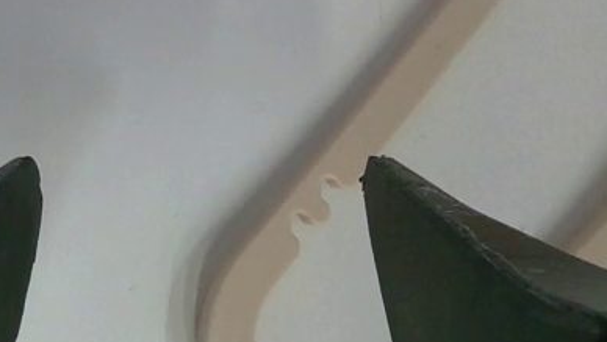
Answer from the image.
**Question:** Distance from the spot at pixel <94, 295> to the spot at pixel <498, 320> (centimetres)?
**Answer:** 14 centimetres

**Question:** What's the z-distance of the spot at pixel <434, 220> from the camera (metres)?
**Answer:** 0.11 metres

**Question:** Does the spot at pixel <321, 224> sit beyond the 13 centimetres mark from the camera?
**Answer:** yes

